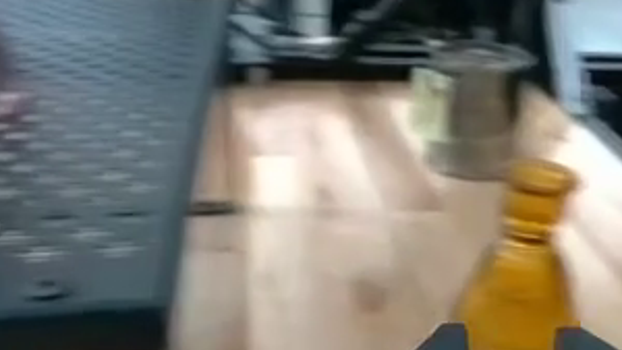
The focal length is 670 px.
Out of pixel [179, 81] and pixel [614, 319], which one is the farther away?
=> pixel [614, 319]
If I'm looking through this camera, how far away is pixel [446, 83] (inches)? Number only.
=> 19.4
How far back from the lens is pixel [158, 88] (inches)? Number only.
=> 10.8
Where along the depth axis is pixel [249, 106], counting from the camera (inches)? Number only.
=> 25.9
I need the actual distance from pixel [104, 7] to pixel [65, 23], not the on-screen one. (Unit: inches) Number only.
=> 1.6
